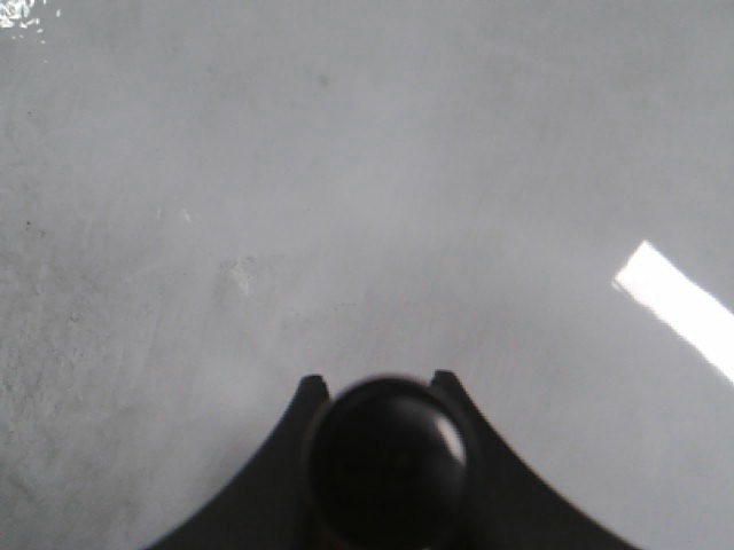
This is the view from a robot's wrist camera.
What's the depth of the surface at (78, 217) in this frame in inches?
Looks like 9.9 inches.
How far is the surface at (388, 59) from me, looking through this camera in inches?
About 9.8 inches.
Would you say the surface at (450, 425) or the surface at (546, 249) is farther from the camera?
The surface at (546, 249), by depth.
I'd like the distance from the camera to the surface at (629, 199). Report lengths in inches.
It's 8.2 inches away.
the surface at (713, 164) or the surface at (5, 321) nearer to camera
It looks like the surface at (713, 164) is nearer.
